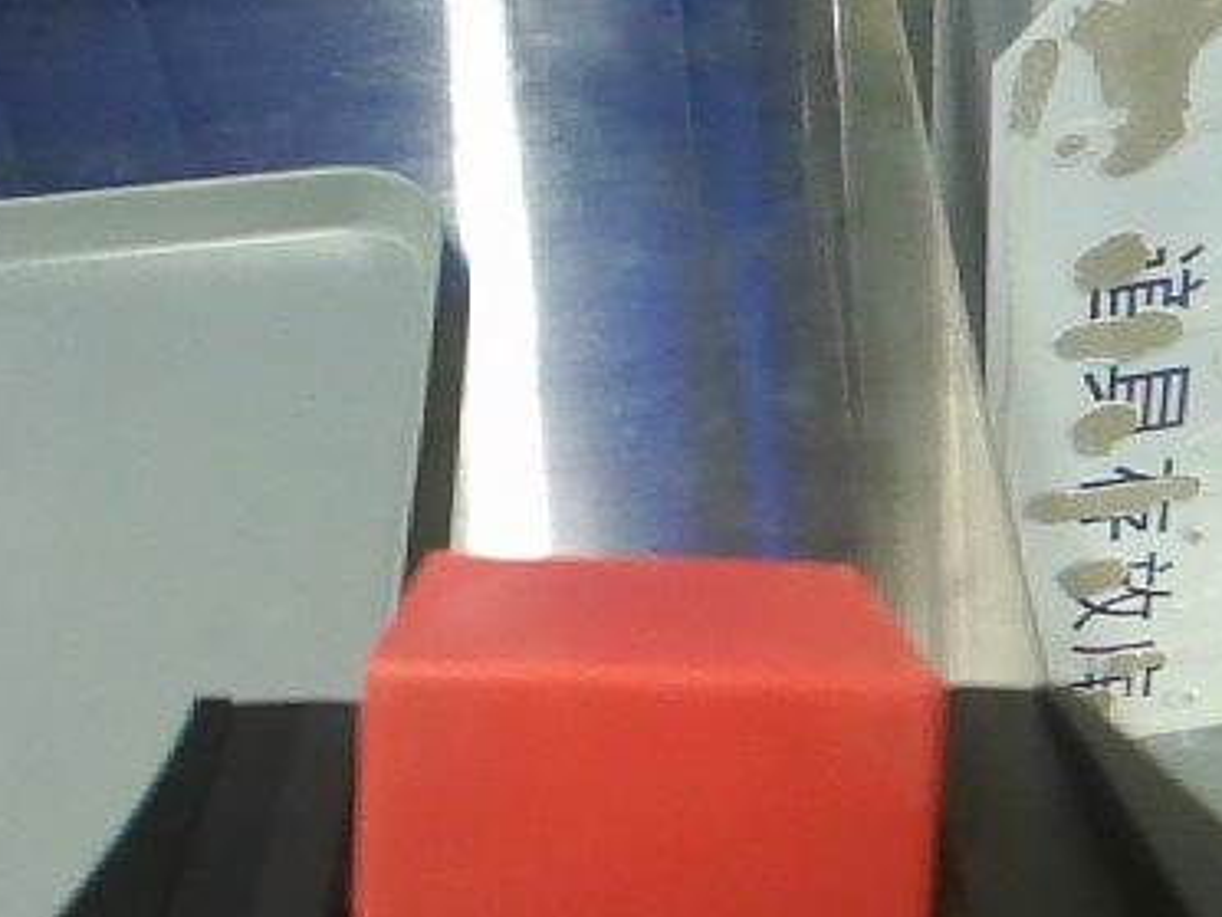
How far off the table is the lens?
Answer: 28.5 cm
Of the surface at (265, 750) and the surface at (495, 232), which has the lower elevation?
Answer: the surface at (495, 232)
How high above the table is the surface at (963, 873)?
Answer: 19.4 cm
